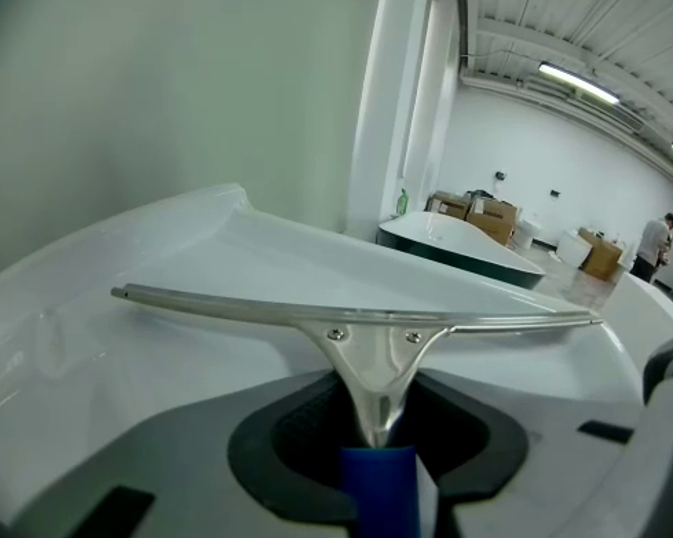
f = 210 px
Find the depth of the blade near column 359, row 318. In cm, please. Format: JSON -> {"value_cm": 9.0}
